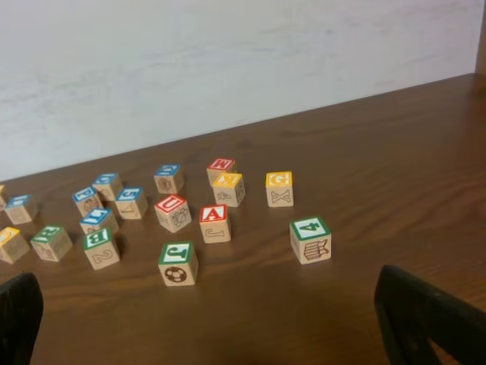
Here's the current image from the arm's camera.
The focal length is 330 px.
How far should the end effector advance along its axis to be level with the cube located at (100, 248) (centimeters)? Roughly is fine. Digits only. 22
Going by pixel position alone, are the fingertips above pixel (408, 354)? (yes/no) yes
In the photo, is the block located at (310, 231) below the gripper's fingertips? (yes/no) no
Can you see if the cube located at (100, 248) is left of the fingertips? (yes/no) yes
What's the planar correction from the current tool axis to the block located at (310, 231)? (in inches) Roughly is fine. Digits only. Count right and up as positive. 4, -4
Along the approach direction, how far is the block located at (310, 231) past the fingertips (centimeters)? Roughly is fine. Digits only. 19
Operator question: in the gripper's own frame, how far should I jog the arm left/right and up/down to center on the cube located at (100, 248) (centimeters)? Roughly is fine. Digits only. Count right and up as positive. -11, -14
